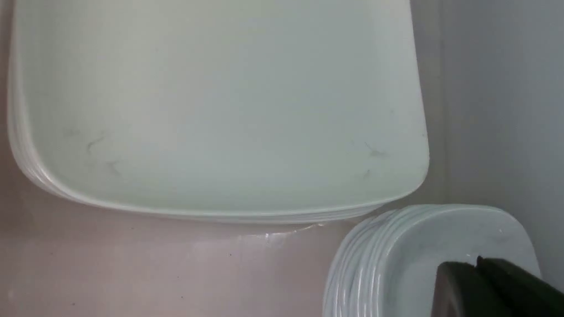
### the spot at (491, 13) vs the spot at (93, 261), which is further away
The spot at (491, 13)

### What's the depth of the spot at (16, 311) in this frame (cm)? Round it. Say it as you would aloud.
Twenty-six centimetres

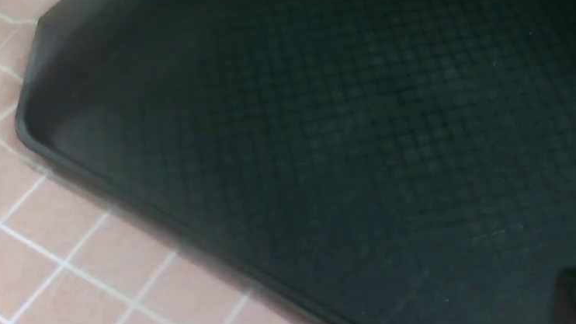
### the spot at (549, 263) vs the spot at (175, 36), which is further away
The spot at (175, 36)

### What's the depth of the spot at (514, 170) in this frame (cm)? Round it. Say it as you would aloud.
Forty centimetres

